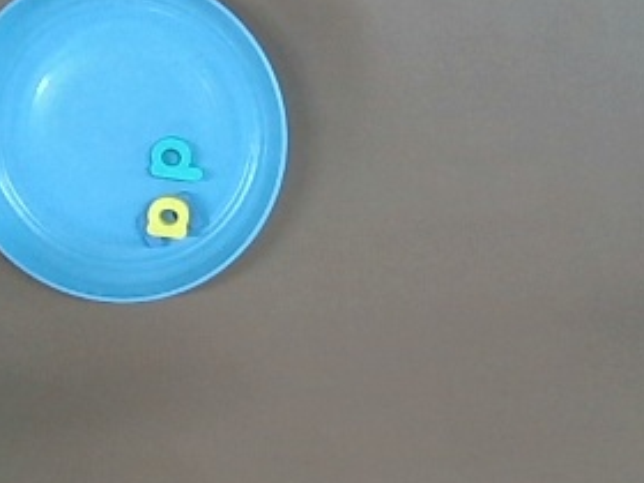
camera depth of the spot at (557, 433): 59.9 centimeters.
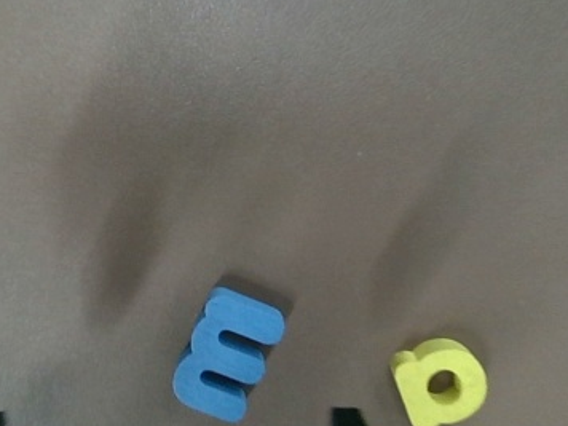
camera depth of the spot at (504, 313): 19.2 centimeters.
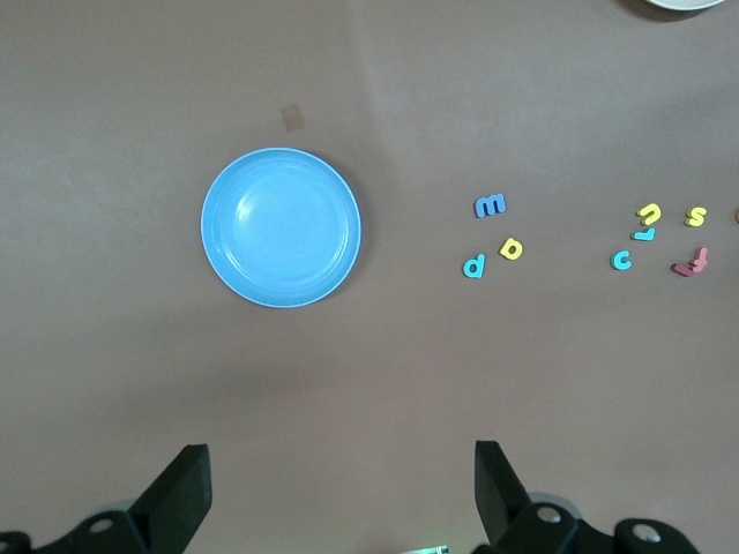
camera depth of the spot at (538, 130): 55.9 centimeters.
